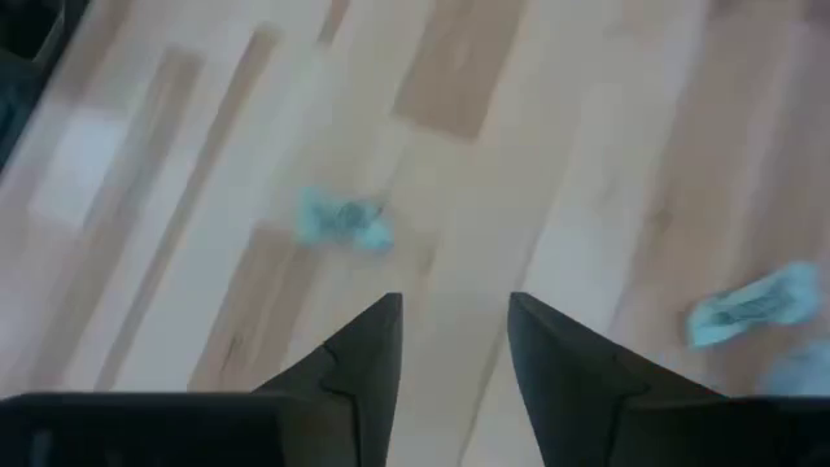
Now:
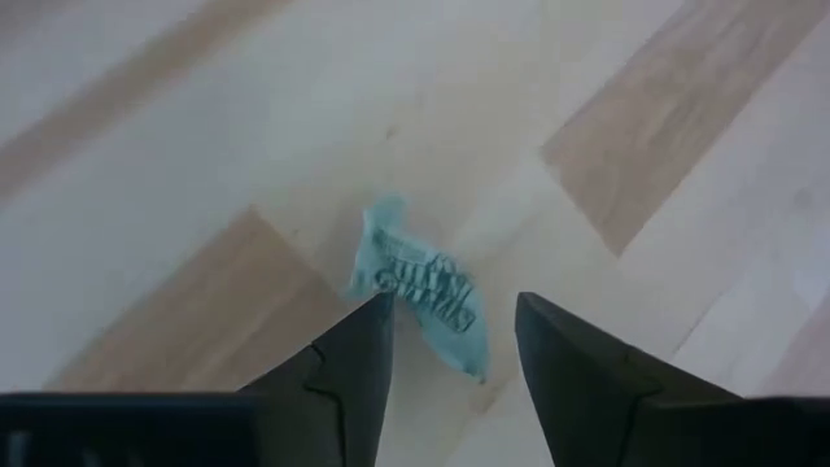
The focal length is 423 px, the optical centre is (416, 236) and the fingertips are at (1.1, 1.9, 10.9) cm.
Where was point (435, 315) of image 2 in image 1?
[356, 227]
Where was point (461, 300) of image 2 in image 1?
[364, 214]
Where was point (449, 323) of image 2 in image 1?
[362, 226]
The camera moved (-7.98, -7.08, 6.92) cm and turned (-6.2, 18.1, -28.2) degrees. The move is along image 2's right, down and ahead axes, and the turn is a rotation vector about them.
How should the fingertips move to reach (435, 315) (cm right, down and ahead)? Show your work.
Same point in image 1: (356, 227)
Lens distortion: small
Without the rotation = (356, 227) rotated by (6.2, -18.1, 28.2) degrees = (237, 114)
Parallax in y = 114 - 315 = -201 px
Pixels from centre = 114 - 236 = -122 px
Depth = (focal length * move down - pixels from centre * move ahead) / parallax = (423 * (-7.08) - (-122) * 6.92) / (-201) = (-2994.84 - (-844.24)) / (-201) = -2150.6 / (-201) = 10.7 cm
Right of the camera = (x - centre x) * depth / focal length = (435 - 416) * 10.7 / 423 = 0.5 cm
Down from the camera = (y - centre y) * depth / focal length = (315 - 236) * 10.7 / 423 = 2.0 cm
From the fingertips = (right, down, depth) - fingertips = (0.5, 2.0, 10.7) - (1.1, 1.9, 10.9) = (-0.6, 0.1, -0.2) cm
Between the fingers? yes
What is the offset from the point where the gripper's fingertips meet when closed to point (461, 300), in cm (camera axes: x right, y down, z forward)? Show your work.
Same point in image 1: (364, 214)
Lens distortion: small
Without the rotation = (364, 214) rotated by (6.2, -18.1, 28.2) degrees = (253, 106)
Parallax in x = 253 - 461 = -208 px
Pixels from centre = 253 - 416 = -163 px
Depth = (focal length * move right - pixels from centre * move ahead) / parallax = (423 * (-7.98) - (-163) * 6.92) / (-208) = (-3375.54 - (-1127.96)) / (-208) = -2247.58 / (-208) = 10.8 cm
Right of the camera = (x - centre x) * depth / focal length = (461 - 416) * 10.8 / 423 = 1.1 cm
Down from the camera = (y - centre y) * depth / focal length = (300 - 236) * 10.8 / 423 = 1.6 cm
From the fingertips = (right, down, depth) - fingertips = (1.1, 1.6, 10.8) - (1.1, 1.9, 10.9) = (0.0, -0.3, -0.1) cm
Between the fingers? yes
